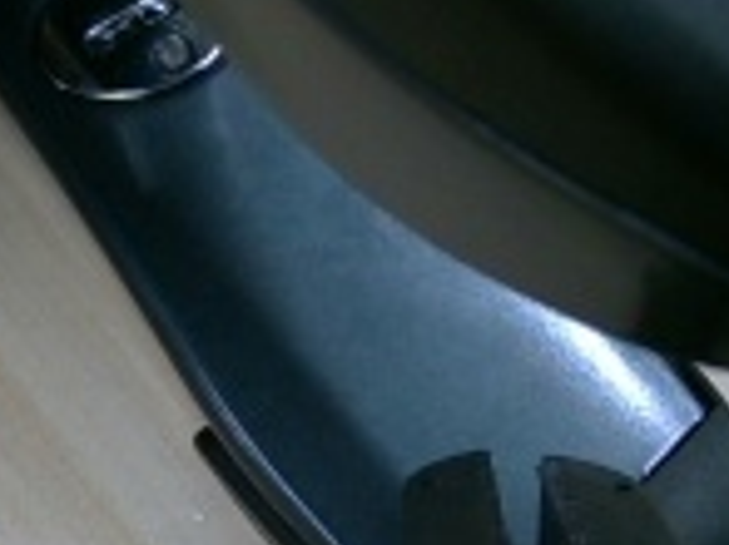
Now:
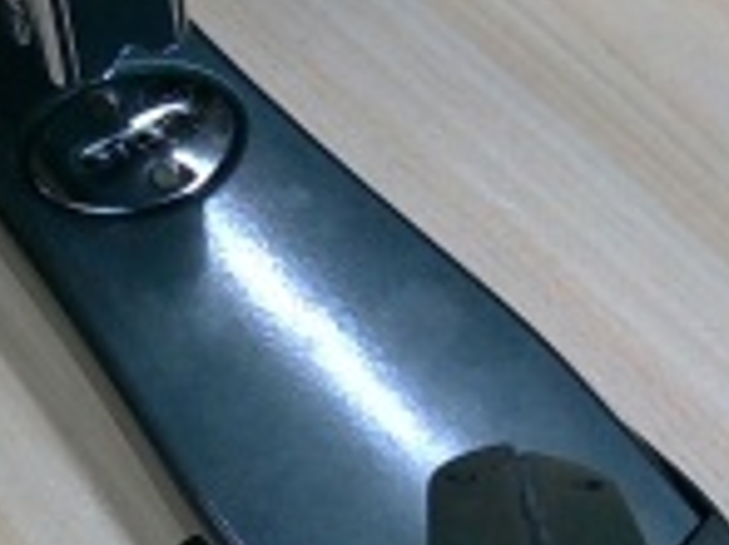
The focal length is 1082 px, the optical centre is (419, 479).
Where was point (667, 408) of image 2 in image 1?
hidden
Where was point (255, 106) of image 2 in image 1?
out of view
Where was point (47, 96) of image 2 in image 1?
out of view
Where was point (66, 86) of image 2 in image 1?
out of view
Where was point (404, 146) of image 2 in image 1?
out of view
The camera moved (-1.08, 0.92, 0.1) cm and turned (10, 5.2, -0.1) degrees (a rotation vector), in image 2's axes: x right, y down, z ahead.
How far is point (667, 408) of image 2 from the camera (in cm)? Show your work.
Match in image 1: hidden, so can't triangulate
Estimated depth ~ 14.6 cm
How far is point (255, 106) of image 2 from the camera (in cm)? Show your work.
Match in image 1: out of view, so can't triangulate
Estimated depth ~ 14.2 cm
